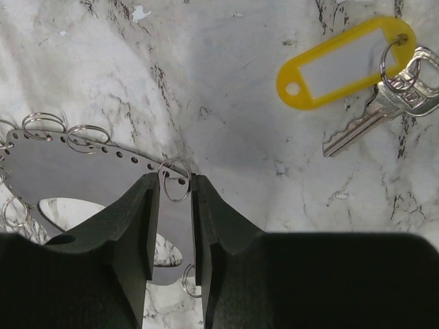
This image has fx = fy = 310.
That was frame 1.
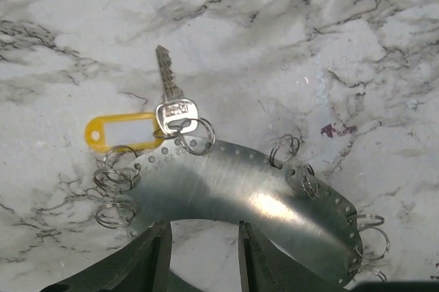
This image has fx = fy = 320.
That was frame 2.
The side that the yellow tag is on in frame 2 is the left.
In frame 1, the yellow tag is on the right.
